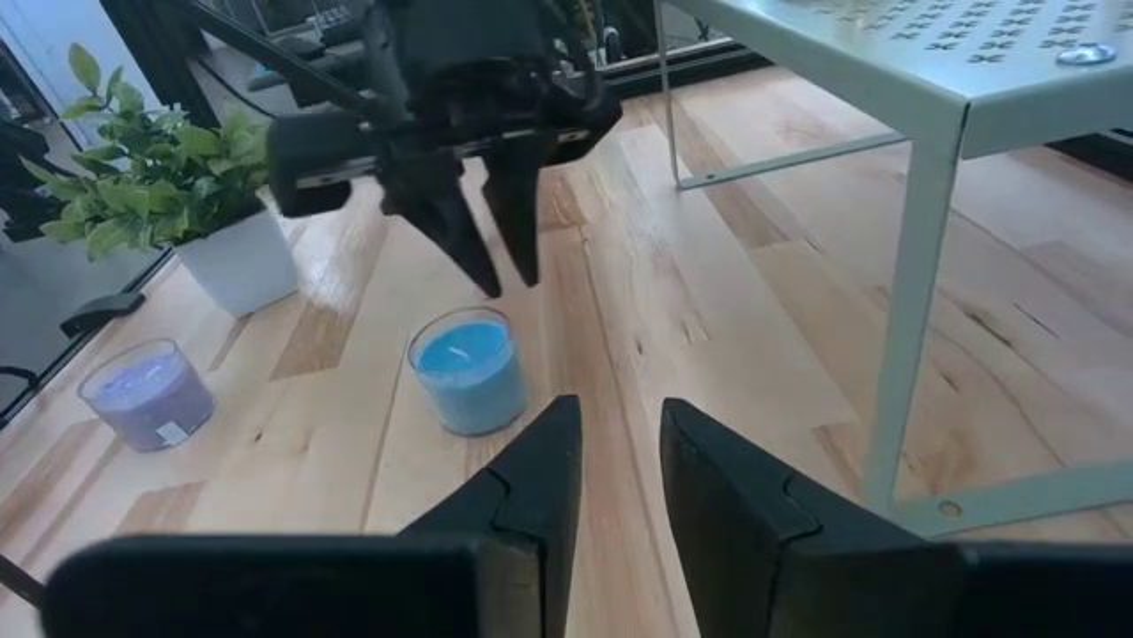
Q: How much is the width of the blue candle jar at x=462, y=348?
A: About 1.8 inches across.
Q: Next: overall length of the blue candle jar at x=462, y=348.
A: Probably 2.6 inches.
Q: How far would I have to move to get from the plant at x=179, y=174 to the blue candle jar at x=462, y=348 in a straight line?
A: I get 9.2 inches.
